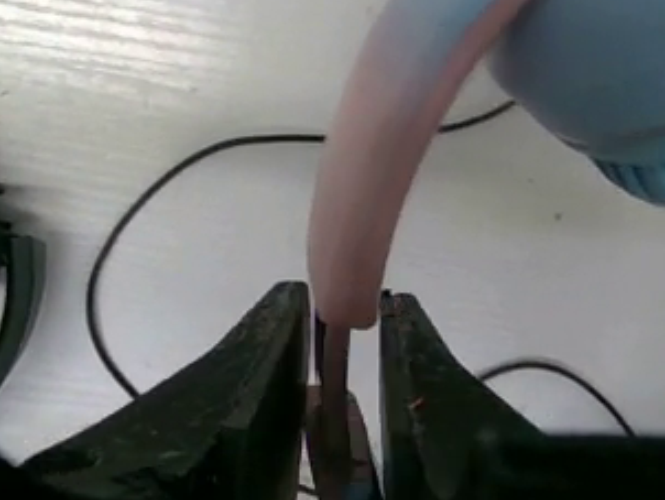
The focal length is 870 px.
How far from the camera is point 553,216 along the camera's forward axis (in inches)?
13.25

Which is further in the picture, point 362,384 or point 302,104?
point 362,384

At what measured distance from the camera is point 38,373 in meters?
0.322

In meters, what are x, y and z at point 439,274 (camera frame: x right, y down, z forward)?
(0.042, 0.009, 0.334)

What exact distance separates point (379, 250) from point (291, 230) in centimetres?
20.2

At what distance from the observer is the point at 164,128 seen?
1.026ft

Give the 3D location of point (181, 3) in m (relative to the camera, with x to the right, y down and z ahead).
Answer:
(-0.053, -0.088, 0.306)

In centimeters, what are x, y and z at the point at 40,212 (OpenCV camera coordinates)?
(-10.3, -1.4, 31.2)

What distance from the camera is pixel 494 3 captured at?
10.4 centimetres

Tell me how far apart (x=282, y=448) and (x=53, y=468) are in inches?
1.69

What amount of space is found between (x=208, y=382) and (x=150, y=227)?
226 millimetres

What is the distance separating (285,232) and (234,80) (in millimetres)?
59

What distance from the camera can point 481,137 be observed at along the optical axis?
0.328 meters

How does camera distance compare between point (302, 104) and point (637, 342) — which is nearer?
point (302, 104)

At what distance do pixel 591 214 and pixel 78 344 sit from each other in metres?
0.202

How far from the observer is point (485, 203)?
1.090 feet

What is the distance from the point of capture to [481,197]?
33.2cm

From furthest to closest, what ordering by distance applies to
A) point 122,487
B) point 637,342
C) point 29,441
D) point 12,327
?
point 637,342 → point 29,441 → point 12,327 → point 122,487

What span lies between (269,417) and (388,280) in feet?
0.778

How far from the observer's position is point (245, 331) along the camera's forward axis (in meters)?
0.119

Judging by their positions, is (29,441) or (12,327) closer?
(12,327)

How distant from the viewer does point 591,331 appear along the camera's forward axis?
346mm

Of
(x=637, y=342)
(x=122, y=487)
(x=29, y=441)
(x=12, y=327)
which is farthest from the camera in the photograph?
(x=637, y=342)
